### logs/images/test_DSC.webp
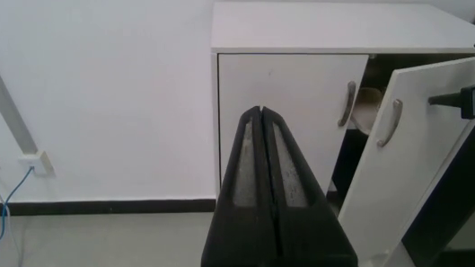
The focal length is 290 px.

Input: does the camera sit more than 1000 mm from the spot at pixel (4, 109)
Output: No
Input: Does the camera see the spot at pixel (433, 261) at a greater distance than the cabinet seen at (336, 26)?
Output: Yes
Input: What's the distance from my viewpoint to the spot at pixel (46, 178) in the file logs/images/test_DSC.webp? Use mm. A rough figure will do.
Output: Around 910 mm
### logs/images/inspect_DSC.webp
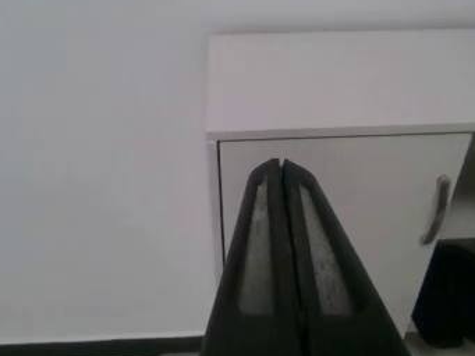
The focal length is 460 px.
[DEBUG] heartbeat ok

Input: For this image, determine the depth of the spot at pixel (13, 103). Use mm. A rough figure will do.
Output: Around 648 mm
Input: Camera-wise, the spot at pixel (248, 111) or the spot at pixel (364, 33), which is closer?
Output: The spot at pixel (248, 111)
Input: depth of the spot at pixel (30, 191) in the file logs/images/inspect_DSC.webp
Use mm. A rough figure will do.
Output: Around 730 mm
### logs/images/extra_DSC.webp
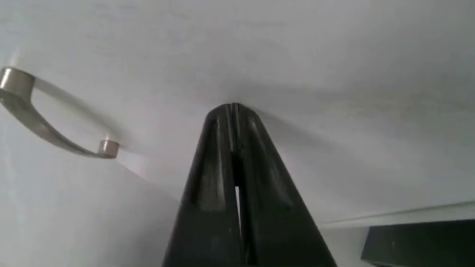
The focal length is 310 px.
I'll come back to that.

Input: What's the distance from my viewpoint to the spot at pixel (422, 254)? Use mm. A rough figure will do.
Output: Around 597 mm
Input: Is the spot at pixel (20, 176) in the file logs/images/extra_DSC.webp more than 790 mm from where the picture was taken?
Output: Yes
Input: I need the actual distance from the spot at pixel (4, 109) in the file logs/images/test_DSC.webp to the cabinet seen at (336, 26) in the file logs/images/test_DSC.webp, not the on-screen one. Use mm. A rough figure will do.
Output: Around 796 mm
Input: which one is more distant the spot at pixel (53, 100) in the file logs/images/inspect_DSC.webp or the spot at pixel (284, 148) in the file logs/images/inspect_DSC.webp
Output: The spot at pixel (53, 100) in the file logs/images/inspect_DSC.webp
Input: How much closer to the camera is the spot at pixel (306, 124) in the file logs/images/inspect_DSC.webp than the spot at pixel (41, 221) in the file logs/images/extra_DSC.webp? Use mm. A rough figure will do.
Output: 556 mm
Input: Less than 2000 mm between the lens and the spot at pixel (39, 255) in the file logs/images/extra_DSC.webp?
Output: Yes
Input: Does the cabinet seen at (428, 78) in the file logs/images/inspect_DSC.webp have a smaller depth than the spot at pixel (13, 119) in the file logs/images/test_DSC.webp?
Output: Yes
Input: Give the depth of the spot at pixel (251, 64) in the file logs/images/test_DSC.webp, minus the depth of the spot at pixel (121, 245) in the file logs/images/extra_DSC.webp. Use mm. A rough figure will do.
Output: -508 mm
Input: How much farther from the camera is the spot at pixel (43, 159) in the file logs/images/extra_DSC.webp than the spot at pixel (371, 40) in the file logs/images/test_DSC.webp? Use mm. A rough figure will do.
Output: 562 mm
